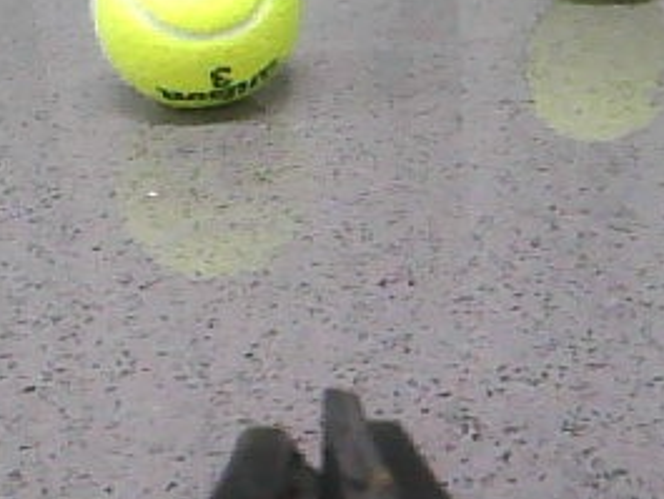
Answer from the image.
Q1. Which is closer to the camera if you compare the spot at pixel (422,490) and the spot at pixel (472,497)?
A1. the spot at pixel (422,490)

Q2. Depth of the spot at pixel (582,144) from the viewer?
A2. 376 millimetres

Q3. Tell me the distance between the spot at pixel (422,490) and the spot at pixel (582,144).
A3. 285 millimetres

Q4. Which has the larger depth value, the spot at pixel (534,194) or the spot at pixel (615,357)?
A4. the spot at pixel (534,194)

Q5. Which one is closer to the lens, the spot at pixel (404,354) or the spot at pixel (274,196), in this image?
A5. the spot at pixel (404,354)

